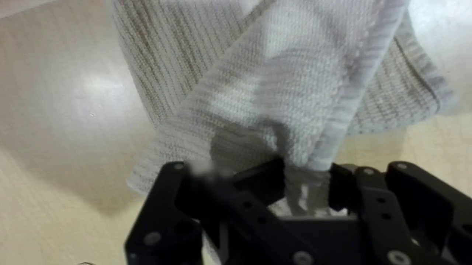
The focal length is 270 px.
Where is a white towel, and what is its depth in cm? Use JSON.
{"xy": [295, 88], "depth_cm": 14.4}
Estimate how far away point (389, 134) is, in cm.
22.8
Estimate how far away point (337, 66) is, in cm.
14.6
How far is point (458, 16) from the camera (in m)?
0.19
